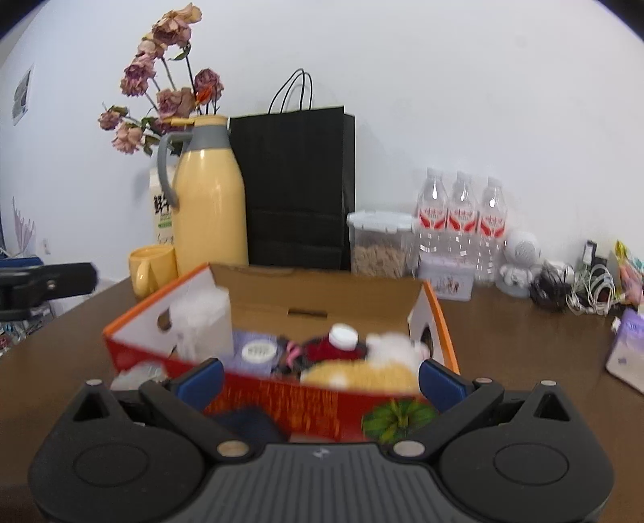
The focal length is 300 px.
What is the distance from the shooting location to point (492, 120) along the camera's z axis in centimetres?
47.3

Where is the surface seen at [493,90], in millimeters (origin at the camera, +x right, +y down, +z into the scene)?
(355, -418, 444)

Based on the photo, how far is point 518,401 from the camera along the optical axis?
75mm

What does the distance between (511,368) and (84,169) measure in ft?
4.589

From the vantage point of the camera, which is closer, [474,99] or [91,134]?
[474,99]

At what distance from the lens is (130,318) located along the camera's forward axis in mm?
279

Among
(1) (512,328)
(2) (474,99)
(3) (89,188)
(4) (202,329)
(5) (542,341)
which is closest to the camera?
(4) (202,329)

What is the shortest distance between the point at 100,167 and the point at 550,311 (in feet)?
4.508

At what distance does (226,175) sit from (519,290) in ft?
1.989

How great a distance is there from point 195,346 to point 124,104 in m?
0.944

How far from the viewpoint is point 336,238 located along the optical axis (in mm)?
545

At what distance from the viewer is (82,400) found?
0.206 feet

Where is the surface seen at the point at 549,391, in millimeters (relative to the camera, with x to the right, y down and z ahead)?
(71, 31, 71)

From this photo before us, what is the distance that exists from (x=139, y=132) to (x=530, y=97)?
0.832m

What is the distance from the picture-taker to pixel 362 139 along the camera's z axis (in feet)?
1.869

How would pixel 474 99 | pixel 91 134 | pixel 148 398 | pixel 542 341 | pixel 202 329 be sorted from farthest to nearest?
pixel 91 134
pixel 474 99
pixel 542 341
pixel 202 329
pixel 148 398

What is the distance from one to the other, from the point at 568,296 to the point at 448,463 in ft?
2.137

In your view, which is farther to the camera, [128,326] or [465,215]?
[465,215]

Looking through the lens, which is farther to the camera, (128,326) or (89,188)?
(89,188)

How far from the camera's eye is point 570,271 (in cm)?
47.2

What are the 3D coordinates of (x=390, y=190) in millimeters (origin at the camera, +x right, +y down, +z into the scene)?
(141, -211, 597)

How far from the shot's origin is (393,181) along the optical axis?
587mm

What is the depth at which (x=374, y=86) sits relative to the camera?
516mm
